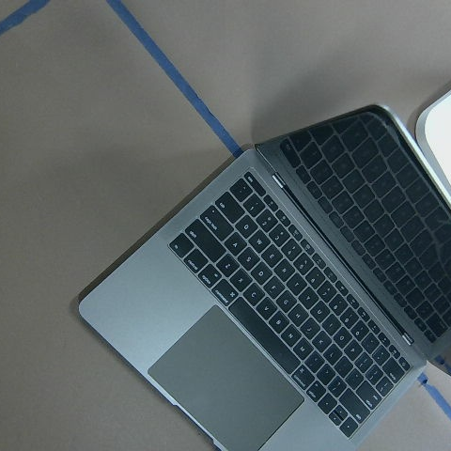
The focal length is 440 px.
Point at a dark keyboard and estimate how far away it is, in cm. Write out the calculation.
Location: (243, 248)
Endpoints: (258, 341), (332, 272)
Size in the image = sqrt((332 - 258)^2 + (341 - 272)^2) = 101 px
True size: about 10.1 cm
Depth = focal length * true size / size in the image = 440 * 10.1 / 101 = 44.0 cm
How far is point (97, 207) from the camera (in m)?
0.375
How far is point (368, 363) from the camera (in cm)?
45.8
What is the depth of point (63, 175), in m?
0.366
